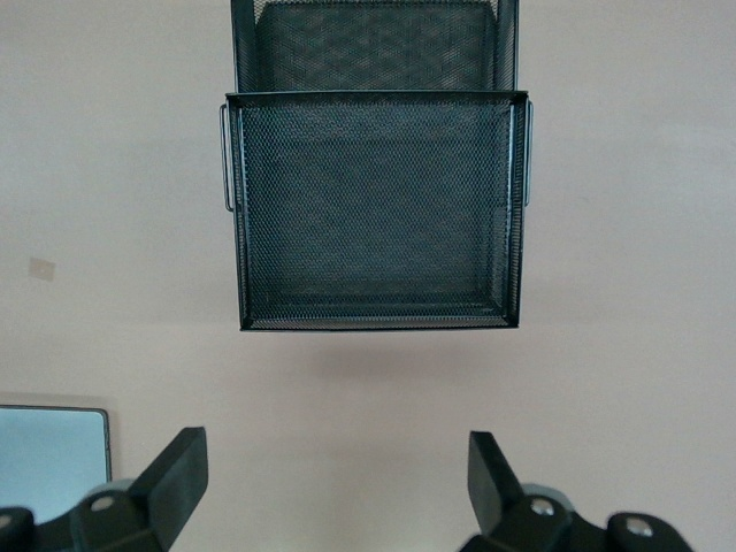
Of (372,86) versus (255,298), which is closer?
(255,298)

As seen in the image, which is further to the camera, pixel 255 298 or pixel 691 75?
pixel 691 75

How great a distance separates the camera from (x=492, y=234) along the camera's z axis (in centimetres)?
46.8

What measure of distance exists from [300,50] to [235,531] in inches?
24.06

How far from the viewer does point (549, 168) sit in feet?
1.709

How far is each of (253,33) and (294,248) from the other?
225 millimetres

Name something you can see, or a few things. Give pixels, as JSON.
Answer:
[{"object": "mesh tray", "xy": [375, 207]}]

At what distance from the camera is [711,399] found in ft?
1.859

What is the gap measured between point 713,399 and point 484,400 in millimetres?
296

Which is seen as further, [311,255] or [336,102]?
[311,255]

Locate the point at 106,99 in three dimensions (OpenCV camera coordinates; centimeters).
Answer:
(-30.3, -20.4, 50.5)

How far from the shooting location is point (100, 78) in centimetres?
50.2

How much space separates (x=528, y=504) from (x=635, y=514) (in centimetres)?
2.3

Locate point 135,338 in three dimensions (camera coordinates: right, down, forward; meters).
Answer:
(-0.293, 0.076, 0.549)

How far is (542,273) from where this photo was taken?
0.540 m

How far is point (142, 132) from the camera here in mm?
511

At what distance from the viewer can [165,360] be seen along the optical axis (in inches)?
21.79

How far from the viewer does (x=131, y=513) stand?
10.4 cm
